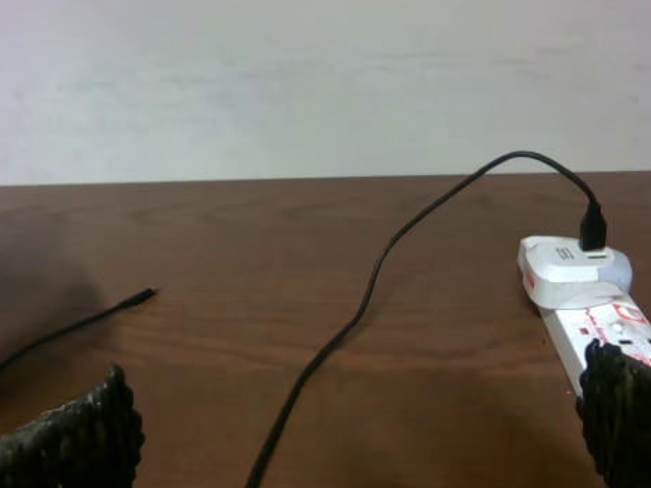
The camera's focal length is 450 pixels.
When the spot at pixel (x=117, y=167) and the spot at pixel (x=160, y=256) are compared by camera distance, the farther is the spot at pixel (x=117, y=167).
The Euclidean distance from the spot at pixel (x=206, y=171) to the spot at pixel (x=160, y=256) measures 8 inches.
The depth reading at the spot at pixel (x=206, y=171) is 26 inches.
